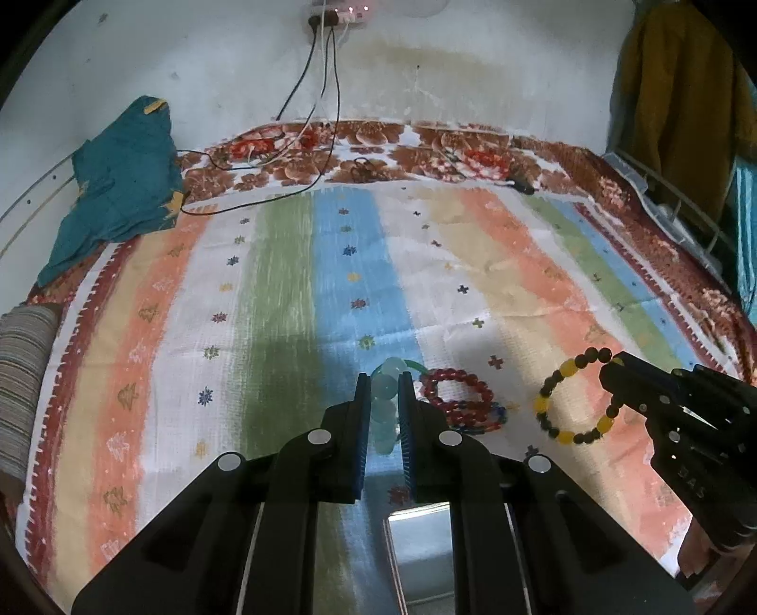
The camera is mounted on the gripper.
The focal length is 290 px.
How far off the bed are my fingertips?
149 millimeters
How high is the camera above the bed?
269 millimeters
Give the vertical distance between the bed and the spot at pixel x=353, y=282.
0 millimeters
